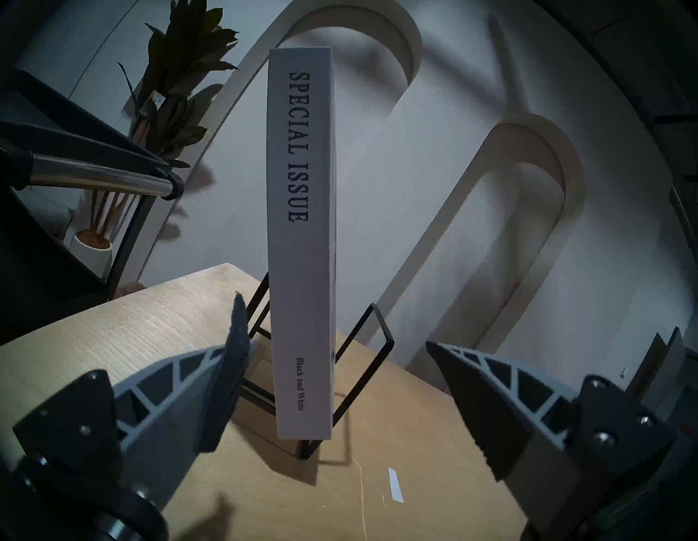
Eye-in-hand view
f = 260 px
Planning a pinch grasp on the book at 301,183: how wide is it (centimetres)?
4.1cm.
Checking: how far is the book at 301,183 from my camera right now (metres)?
0.154m.
